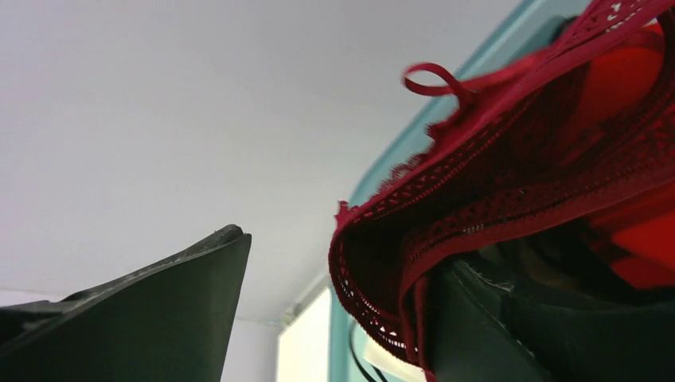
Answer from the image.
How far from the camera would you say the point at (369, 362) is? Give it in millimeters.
248 mm.
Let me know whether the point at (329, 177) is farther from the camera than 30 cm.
Yep.
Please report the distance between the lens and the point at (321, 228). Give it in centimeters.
48.3 cm.
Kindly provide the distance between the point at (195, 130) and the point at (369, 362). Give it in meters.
0.264 m.
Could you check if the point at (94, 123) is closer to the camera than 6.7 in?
Nope.
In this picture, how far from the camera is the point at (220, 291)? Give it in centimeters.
11.6 cm.
